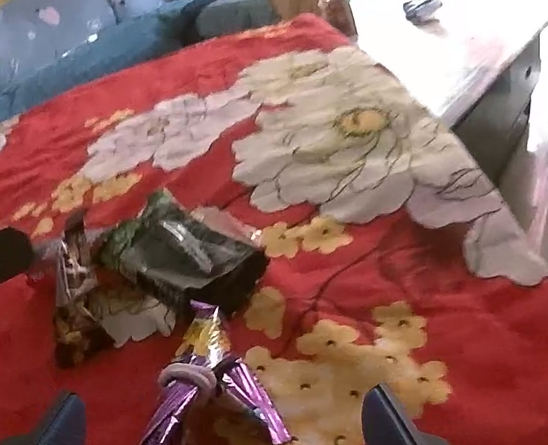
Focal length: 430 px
Estimate the distance from the camera to the spot at pixel (x=155, y=127).
(1) 22 in
(2) 15 in
(2) 15 in
Give the depth of the spot at pixel (x=500, y=405) relative to the camera. Roughly is fine.
5 in
Distance of the spot at pixel (x=74, y=278) relative to the spot at pixel (x=181, y=235)?
(1) 1 in
(2) 2 in
(3) 4 in
(4) 8 in
(2) 2 in
Let me know the depth of the spot at pixel (x=456, y=207).
(1) 4 in
(2) 8 in
(3) 16 in
(4) 2 in
(2) 8 in
nearer the camera? the spot at pixel (x=74, y=278) or the spot at pixel (x=237, y=125)
(1) the spot at pixel (x=74, y=278)
(2) the spot at pixel (x=237, y=125)
(1) the spot at pixel (x=74, y=278)
